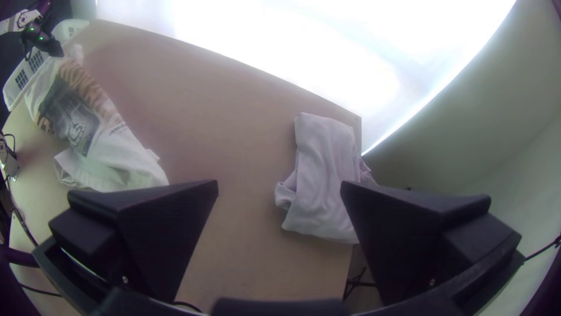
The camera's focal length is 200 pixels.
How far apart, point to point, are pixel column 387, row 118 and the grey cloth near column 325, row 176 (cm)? Approx. 61.5 cm.
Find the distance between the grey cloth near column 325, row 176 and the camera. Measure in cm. Approx. 40.2 cm.
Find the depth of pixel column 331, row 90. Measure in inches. Approx. 31.9 in.
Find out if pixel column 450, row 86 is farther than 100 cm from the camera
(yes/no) No.
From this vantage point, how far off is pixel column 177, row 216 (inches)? Approx. 2.6 in.
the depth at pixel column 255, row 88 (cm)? Approx. 54.4 cm.
